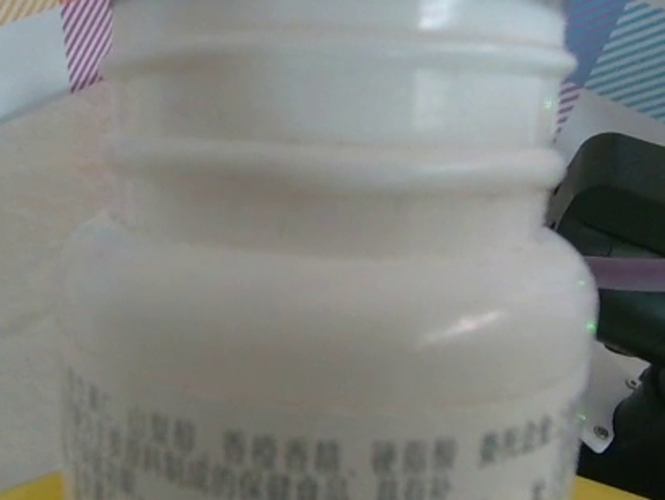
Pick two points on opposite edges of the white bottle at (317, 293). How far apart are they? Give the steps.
True size ≈ 4.7 cm
Endpoints: (62, 293), (594, 293)
Apparent size = 594 - 62 = 532 px
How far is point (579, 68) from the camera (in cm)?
58.9
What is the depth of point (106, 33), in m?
0.607
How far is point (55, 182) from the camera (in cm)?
50.2
